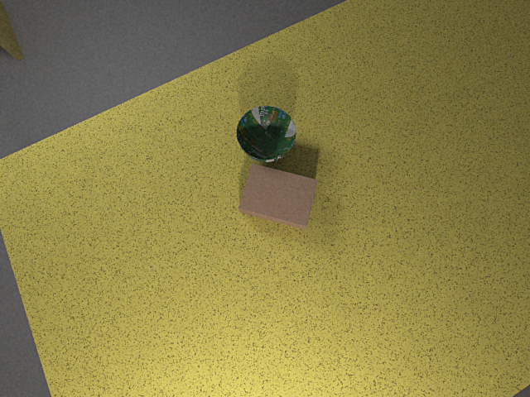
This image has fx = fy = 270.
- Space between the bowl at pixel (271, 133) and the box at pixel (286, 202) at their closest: 0.9 centimeters
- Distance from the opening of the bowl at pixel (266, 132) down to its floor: 7.6 centimeters
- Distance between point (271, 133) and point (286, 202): 22.1 centimeters
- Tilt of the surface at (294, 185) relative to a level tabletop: 0 deg
